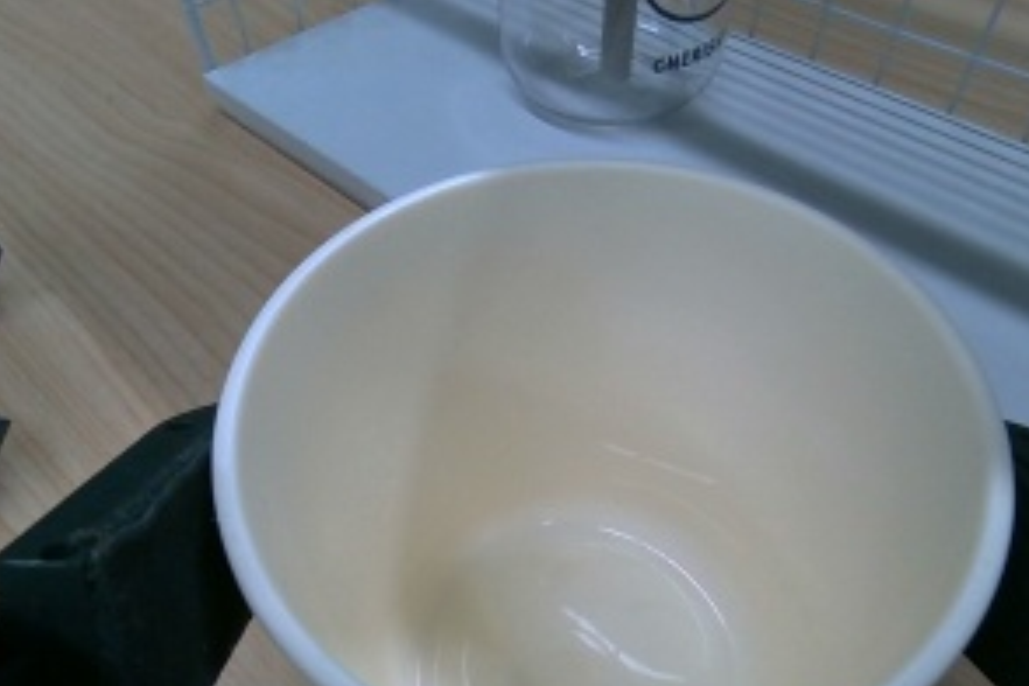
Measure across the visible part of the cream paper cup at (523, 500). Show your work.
Physical span ≈ 7.5 cm
Endpoints: (218, 500), (1009, 500)
Span in pixels = 1009 − 218 = 791 px
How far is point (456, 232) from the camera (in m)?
0.104
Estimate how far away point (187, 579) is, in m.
0.075
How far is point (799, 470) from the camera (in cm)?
11.2
